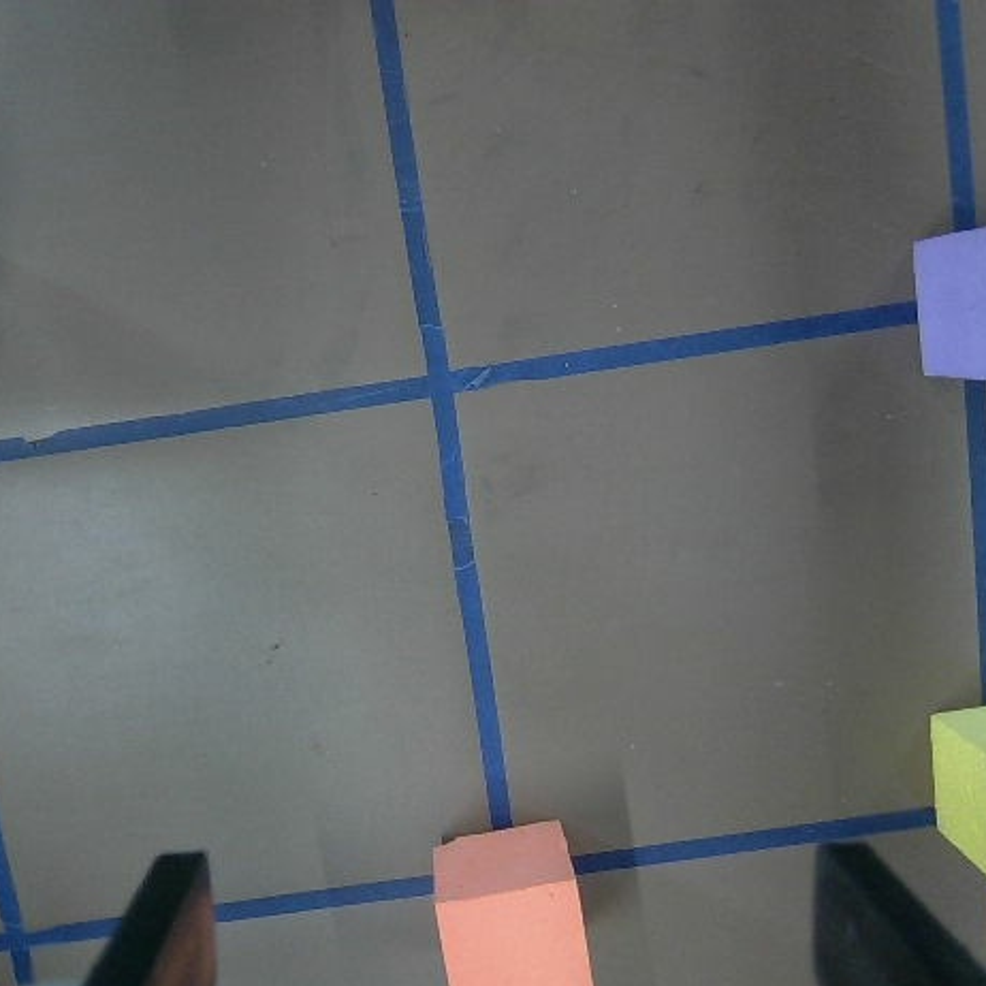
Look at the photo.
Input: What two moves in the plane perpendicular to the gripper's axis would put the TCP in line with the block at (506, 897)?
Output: right: 17 millimetres, then down: 127 millimetres
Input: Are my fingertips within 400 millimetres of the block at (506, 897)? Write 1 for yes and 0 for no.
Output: 1
